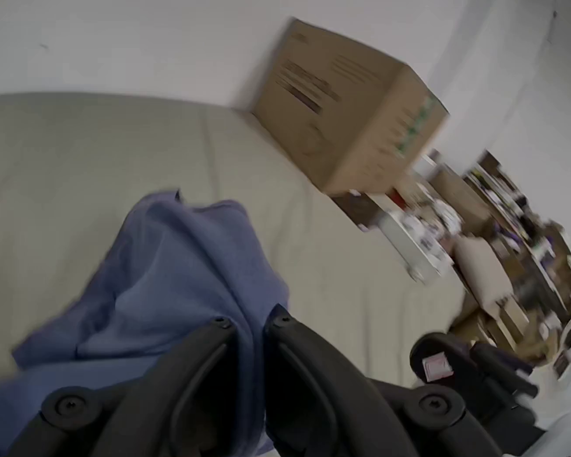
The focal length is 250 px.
Which is farther out, the surface at (185, 155) or the surface at (143, 157)?
A. the surface at (143, 157)
B. the surface at (185, 155)
B
i need the depth for the surface at (276, 219)
A. 603 mm
B. 931 mm
A
Is it the surface at (128, 162) or the surface at (166, 78) that's closer to the camera?
A. the surface at (128, 162)
B. the surface at (166, 78)
A
Estimate the distance between the camera and the surface at (223, 144).
A. 355 mm
B. 3281 mm
C. 1564 mm
D. 746 mm
D
If I'm looking through this camera, how far away is the surface at (251, 12)?
A. 713 mm
B. 1024 mm
A
